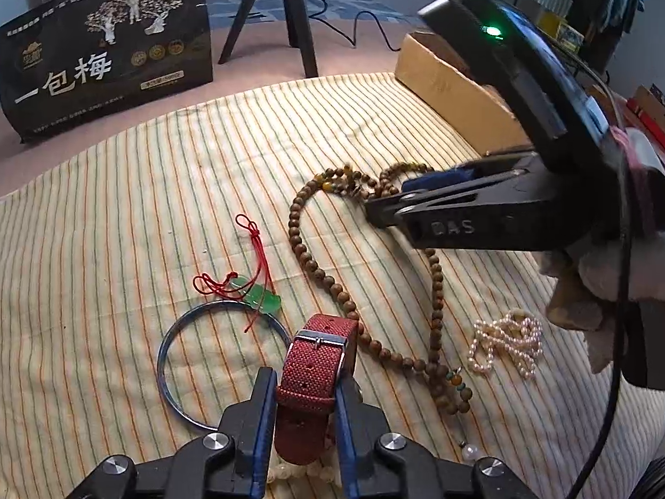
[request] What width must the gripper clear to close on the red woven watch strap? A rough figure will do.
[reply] 2 cm
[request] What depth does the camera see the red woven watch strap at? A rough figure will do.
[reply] 11 cm
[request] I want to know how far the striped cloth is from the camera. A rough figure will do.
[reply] 17 cm
